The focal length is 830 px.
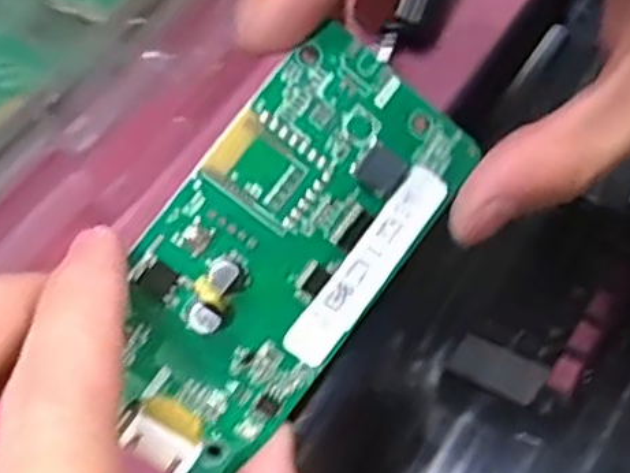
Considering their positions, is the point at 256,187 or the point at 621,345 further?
the point at 621,345

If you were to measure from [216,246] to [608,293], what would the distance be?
17.8cm

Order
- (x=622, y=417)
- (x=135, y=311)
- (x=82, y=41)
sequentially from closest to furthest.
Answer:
(x=135, y=311) → (x=622, y=417) → (x=82, y=41)

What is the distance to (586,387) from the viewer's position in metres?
0.28

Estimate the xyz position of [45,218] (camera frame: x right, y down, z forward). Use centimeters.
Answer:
(-8.9, -0.6, 29.8)

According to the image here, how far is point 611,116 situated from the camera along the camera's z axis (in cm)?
17.4

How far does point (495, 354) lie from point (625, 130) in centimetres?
12.6

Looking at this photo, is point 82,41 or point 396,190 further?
point 82,41

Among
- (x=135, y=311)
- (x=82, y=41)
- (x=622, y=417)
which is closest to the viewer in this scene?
(x=135, y=311)

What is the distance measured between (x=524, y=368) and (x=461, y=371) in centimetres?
2.2

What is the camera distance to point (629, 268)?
0.30 metres

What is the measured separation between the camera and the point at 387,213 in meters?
0.18

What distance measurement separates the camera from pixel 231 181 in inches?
6.99

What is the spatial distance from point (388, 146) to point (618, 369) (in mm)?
149

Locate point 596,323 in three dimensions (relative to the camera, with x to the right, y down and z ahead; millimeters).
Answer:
(103, 32, 292)

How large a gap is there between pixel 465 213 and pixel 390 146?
2.3 centimetres

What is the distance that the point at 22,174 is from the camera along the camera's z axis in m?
0.29

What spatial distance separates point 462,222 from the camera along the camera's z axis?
18.5 cm

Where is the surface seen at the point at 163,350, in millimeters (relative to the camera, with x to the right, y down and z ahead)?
(-31, 24, 179)

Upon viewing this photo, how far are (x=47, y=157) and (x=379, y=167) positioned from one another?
156mm

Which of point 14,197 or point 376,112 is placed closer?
point 376,112

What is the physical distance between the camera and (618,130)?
17.5cm

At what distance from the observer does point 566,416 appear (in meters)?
0.27
